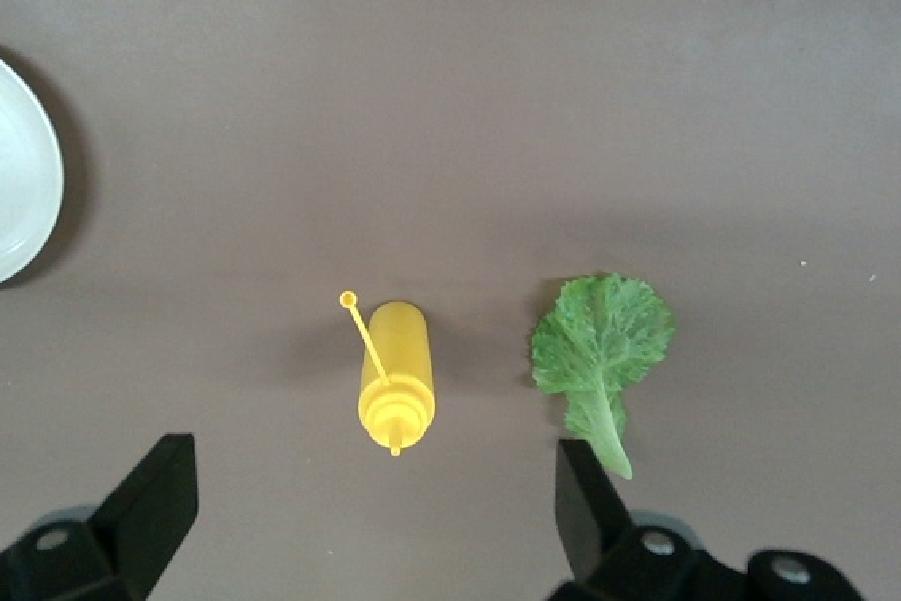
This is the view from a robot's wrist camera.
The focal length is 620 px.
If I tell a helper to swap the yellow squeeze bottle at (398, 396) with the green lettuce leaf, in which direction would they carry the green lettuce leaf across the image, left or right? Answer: Left
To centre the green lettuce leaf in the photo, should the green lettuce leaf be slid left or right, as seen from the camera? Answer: Left
